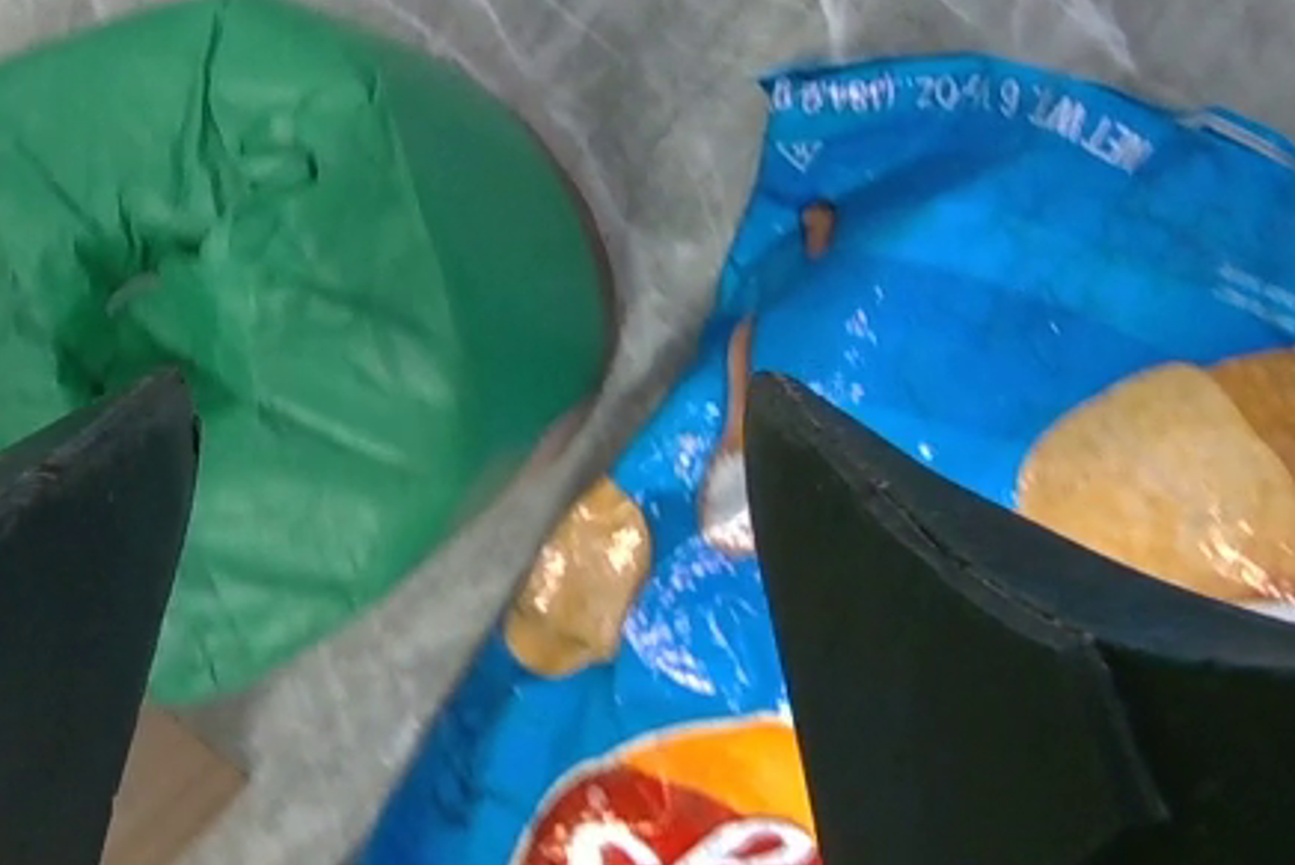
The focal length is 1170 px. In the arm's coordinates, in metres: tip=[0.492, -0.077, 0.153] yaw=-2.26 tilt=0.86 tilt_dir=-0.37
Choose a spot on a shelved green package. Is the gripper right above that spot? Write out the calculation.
Shelved green package: pixel (230, 188)
Spot straight below the gripper: (685, 298)
Gap right in the picture ≈ -0.048 m
Gap up in the picture ≈ 0.027 m
Picture right, in the arm's axes = (cos(yaw), sin(yaw)) = (cos(-2.26), sin(-2.26)) = (-0.636, -0.772)
Picture up, in the arm's axes = (-sin(yaw), cos(yaw)) = (0.772, -0.636)
Move = gap right × picture right + gap up × picture up = -0.048 × (-0.636, -0.772) + 0.027 × (0.772, -0.636) = (0.051, 0.020) m
Goal = tip + move = (0.492, -0.077) + (0.051, 0.020) = (0.543, -0.057) m
Distance to move = √(0.051² + 0.020²) = 0.055 m
Lined up (within 0.02 m)? 0.055 ≥ 0.02, so no
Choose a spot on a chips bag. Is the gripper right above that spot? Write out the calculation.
Chips bag: pixel (1142, 322)
Spot straight below the gripper: (685, 298)
Gap right in the picture ≈ 0.093 m
Gap up in the picture ≈ 0.002 m
Picture right, in the arm's axes = (cos(yaw), sin(yaw)) = (cos(-2.26), sin(-2.26)) = (-0.636, -0.772)
Picture up, in the arm's axes = (-sin(yaw), cos(yaw)) = (0.772, -0.636)
Move = gap right × picture right + gap up × picture up = 0.093 × (-0.636, -0.772) + 0.002 × (0.772, -0.636) = (-0.058, -0.073) m
Goal = tip + move = (0.492, -0.077) + (-0.058, -0.073) = (0.434, -0.150) m
Distance to move = √((-0.058)² + (-0.073)²) = 0.093 m
Lined up (within 0.02 m)? 0.093 ≥ 0.02, so no
